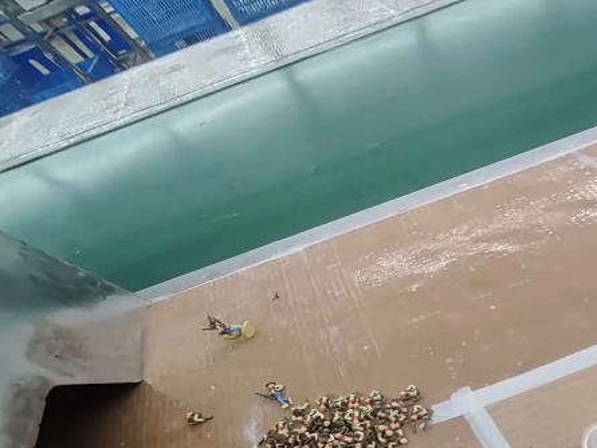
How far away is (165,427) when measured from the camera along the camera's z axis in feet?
1.118

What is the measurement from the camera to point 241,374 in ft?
1.147

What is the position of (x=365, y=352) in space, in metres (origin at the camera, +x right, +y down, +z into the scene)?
(0.047, 0.126, 0.307)

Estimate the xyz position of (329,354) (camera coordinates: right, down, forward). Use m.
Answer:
(0.021, 0.132, 0.322)

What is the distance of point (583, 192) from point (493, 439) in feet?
0.922

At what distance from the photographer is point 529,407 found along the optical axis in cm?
21.3

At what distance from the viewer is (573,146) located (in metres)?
0.396

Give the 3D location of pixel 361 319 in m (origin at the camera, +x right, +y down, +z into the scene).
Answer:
(0.047, 0.100, 0.336)

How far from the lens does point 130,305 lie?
1.530 ft

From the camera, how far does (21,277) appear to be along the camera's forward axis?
382mm

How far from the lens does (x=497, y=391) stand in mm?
233

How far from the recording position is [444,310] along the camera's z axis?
0.304 m

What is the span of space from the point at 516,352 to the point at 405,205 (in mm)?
228

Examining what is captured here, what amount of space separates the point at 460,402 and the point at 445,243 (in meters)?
0.181

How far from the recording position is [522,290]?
28.8 centimetres
